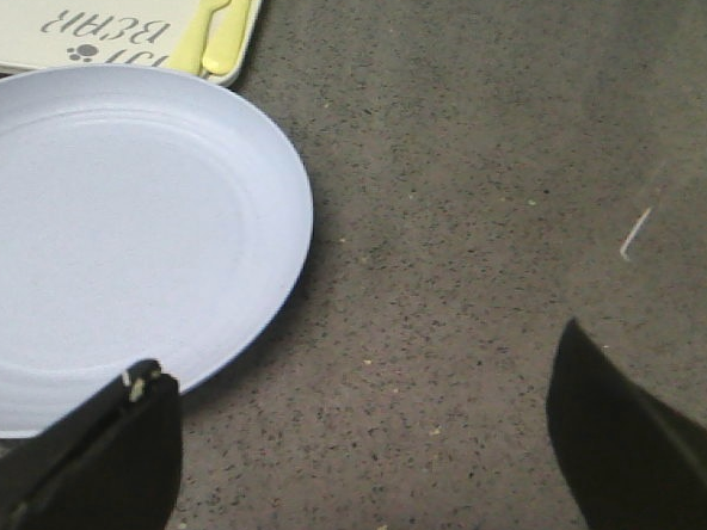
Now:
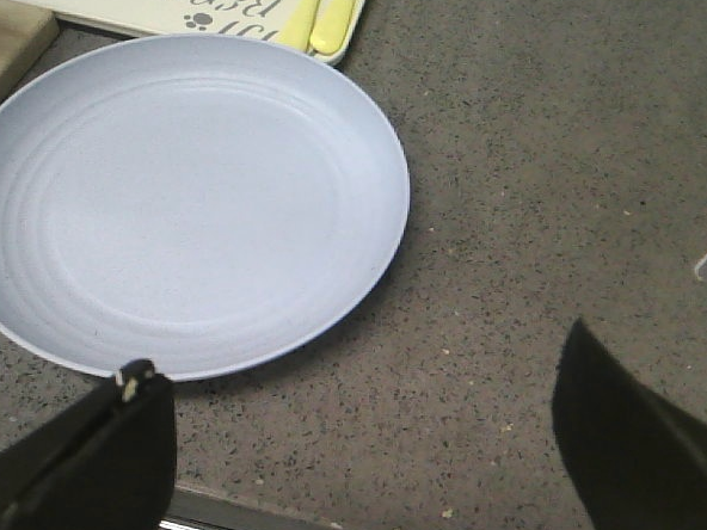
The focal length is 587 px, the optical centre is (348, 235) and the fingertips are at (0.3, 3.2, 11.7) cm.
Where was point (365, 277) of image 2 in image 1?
[275, 297]
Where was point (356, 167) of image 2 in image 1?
[259, 186]
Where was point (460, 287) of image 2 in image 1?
[376, 294]
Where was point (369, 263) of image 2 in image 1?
[278, 281]
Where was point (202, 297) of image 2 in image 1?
[104, 339]
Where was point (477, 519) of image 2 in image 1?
out of view
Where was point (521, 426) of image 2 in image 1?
[449, 428]
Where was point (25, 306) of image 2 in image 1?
out of view
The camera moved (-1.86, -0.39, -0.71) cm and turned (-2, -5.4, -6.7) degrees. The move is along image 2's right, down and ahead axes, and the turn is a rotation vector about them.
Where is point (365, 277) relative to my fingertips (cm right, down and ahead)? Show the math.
In image 1: (275, 297)
Lens distortion: small
Corrected for the turn = (275, 297) rotated by (2, 5.4, 6.7) degrees = (325, 270)
Parallax in x = 325 − 365 = -40 px
Pixels from centre = 325 − 348 = -23 px
Depth = (focal length × move right − pixels from centre × move ahead) / parallax = (587 × (-1.86) − (-23) × (-0.71)) / (-40) = (-1091.82 − 16.33) / (-40) = -1108.15 / (-40) = 27.7 cm
Right of the camera = (x − centre x) × depth / focal length = (365 − 348) × 27.7 / 587 = 0.8 cm
Down from the camera = (y − centre y) × depth / focal length = (277 − 235) × 27.7 / 587 = 2.0 cm
Offset = (right, down, depth) − fingertips = (0.8, 2.0, 27.7) − (0.3, 3.2, 11.7) = (0.5, -1.2, 16.0) cm
Between the fingers? no
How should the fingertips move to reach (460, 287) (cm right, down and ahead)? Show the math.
In image 1: (376, 294)
Lens distortion: small
Corrected for the turn = (376, 294) rotated by (2, 5.4, 6.7) degrees = (426, 280)
Parallax in x = 426 − 460 = -34 px
Pixels from centre = 426 − 348 = 78 px
Depth = (focal length × move right − pixels from centre × move ahead) / parallax = (587 × (-1.86) − 78 × (-0.71)) / (-34) = (-1091.82 − (-55.38)) / (-34) = -1036.44 / (-34) = 30.5 cm
Right of the camera = (x − centre x) × depth / focal length = (460 − 348) × 30.5 / 587 = 5.8 cm
Down from the camera = (y − centre y) × depth / focal length = (287 − 235) × 30.5 / 587 = 2.7 cm
Offset = (right, down, depth) − fingertips = (5.8, 2.7, 30.5) − (0.3, 3.2, 11.7) = (5.5, -0.5, 18.8) cm
Between the fingers? no
